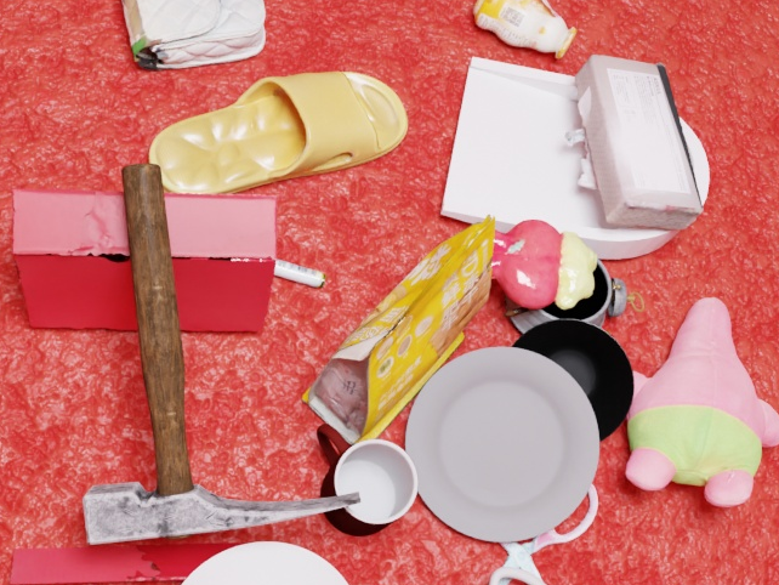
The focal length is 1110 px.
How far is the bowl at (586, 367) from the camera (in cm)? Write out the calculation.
Edges: (537, 325), (625, 420)
Real size across the view ≈ 12.3 cm
Apparent size = √((625 - 537)² + (420 - 325)²) = 129 px
Depth = focal length · real size / apparent size = 1110 · 12.3 / 129 = 105.8 cm
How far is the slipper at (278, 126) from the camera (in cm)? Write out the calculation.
Edges: (149, 158), (402, 103)
Real size across the view ≈ 25.0 cm
Apparent size = √((402 - 149)² + (158 - 103)²) = 259 px
Depth = focal length · real size / apparent size = 1110 · 25.0 / 259 = 107.1 cm
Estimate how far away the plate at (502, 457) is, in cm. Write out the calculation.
Edges: (502, 346), (503, 543)
Real size across the view ≈ 18.1 cm
Apparent size = √((503 - 502)² + (543 - 346)²) = 197 px
Depth = focal length · real size / apparent size = 1110 · 18.1 / 197 = 102.0 cm
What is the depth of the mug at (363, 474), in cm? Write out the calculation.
Edges: (320, 426), (403, 515)
Real size across the view ≈ 10.7 cm
Apparent size = √((403 - 320)² + (515 - 426)²) = 122 px
Depth = focal length · real size / apparent size = 1110 · 10.7 / 122 = 97.4 cm
